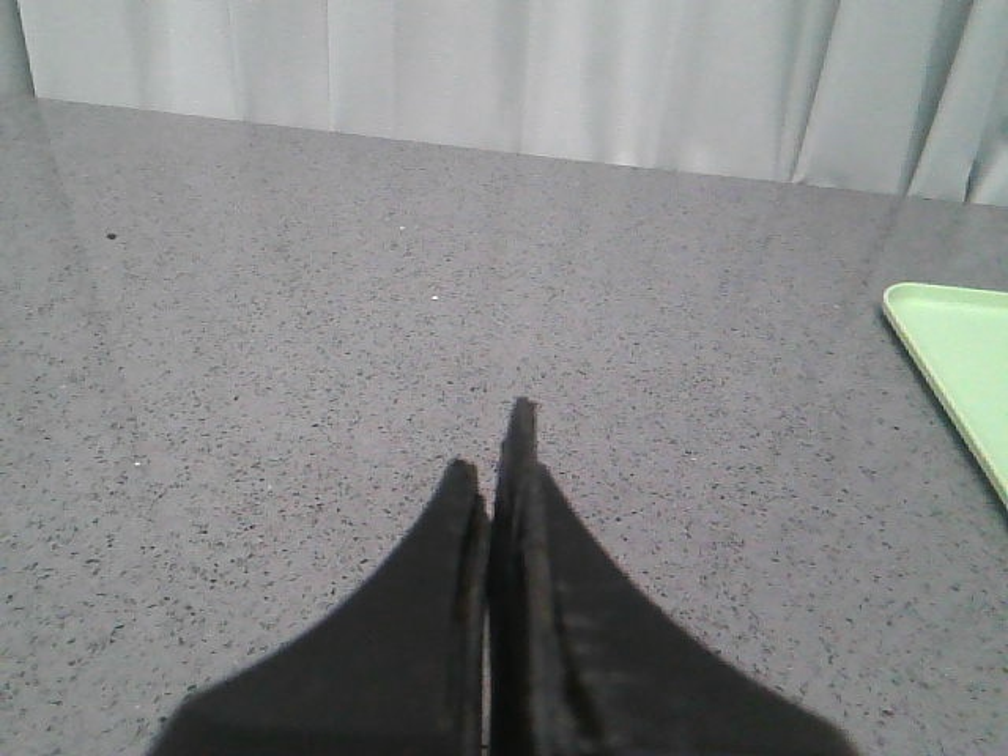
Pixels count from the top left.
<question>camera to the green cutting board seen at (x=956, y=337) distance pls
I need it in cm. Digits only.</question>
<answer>51.8</answer>
